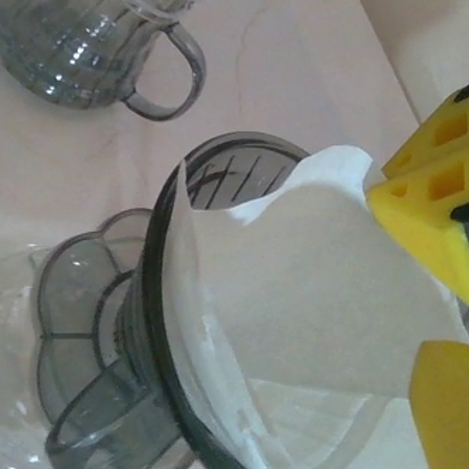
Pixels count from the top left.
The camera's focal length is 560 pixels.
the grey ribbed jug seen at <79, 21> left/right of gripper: left
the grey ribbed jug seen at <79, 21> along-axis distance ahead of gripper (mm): 221
